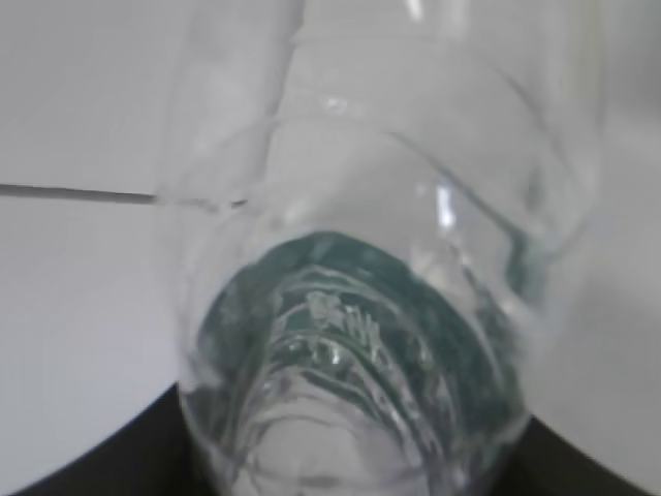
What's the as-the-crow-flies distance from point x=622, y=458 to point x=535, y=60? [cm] Best guess: 19.0 centimetres.
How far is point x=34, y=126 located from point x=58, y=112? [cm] Just about 1.6 centimetres.
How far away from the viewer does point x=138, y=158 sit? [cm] The depth is 36.1 centimetres.
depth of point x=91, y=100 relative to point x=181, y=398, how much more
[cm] About 24.0 centimetres further away.
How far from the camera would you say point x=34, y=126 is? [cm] The camera is 31.5 centimetres from point x=34, y=126.
